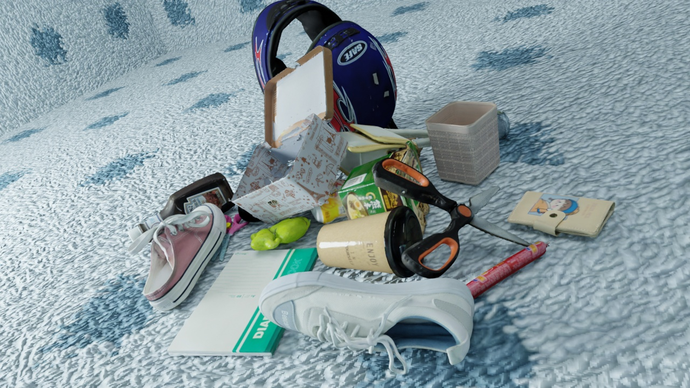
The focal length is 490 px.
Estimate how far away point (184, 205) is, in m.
0.885
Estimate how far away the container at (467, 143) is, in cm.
80.8
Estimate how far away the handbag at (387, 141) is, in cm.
85.9
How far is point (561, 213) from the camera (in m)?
0.644
